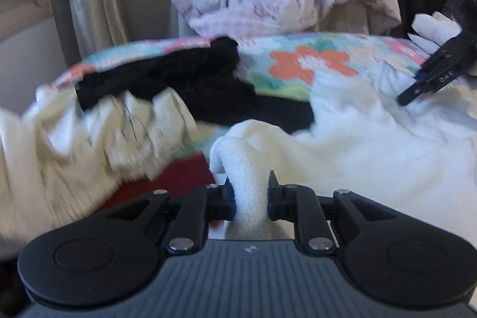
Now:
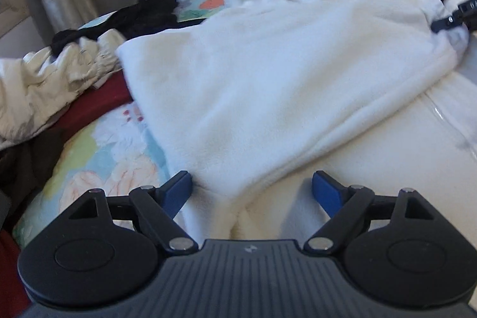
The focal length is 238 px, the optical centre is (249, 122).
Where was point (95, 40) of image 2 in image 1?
[147, 100]
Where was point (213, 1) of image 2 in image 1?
[284, 67]
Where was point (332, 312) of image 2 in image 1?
on the gripper
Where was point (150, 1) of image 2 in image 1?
[215, 53]
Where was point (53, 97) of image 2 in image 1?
[86, 188]
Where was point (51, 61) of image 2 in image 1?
[77, 117]
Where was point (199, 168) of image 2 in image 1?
out of view
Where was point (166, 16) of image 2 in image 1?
[242, 85]
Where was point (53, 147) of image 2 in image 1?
hidden
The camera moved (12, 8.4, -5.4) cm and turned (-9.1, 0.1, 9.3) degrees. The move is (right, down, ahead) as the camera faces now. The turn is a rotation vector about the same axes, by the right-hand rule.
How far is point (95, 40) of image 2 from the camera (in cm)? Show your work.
Same point in image 1: (147, 100)
Lens distortion: too large to triangulate
Depth ≈ 30.2 cm
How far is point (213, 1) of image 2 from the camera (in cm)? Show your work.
Same point in image 1: (284, 67)
Lens distortion: too large to triangulate
Depth ≈ 46.5 cm
